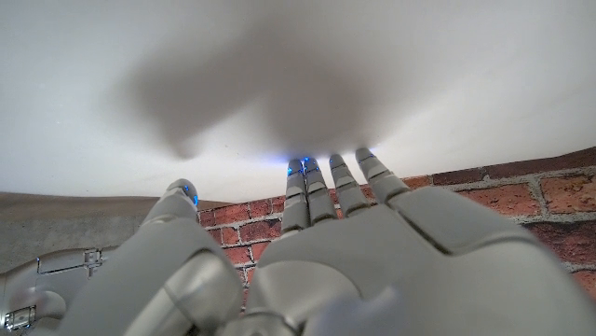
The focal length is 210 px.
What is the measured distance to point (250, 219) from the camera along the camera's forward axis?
747 millimetres

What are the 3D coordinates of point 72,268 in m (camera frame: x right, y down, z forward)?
(-0.322, 0.127, 0.302)

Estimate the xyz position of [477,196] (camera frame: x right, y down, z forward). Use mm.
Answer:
(357, 41, 402)

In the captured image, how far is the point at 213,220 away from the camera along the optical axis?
831 mm

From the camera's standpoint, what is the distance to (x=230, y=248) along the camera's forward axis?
783mm

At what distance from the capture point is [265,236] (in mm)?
714

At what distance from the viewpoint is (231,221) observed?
0.788 m

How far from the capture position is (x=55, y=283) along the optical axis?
0.288 m

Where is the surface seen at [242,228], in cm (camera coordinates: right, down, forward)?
(-18.7, 18.4, 76.1)

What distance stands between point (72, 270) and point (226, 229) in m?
0.504

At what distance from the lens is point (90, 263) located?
0.320 meters

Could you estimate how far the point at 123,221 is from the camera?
76.5 cm

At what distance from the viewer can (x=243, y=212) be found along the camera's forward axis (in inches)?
30.04
